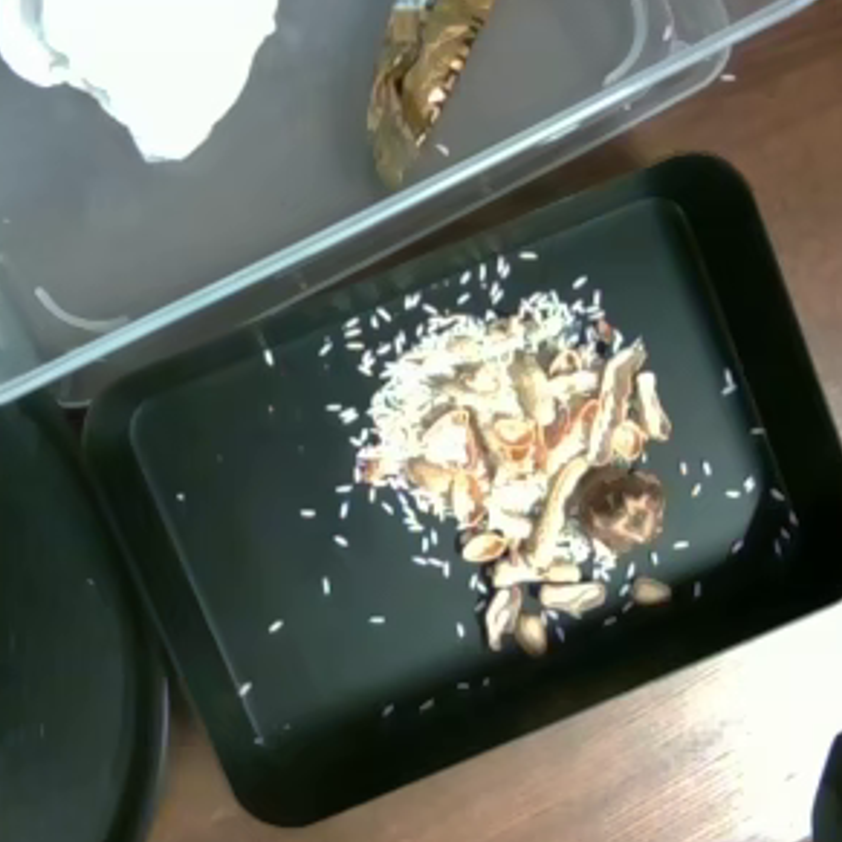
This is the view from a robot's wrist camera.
- Can you estimate how wide the black rectangular tray @ (351,684) actually is?
- 19.5 centimeters
- From the image, estimate how long the black rectangular tray @ (351,684) really is.
- 27.7 centimeters
- Say the depth of the white tissue @ (131,1).
- 31.3 centimeters
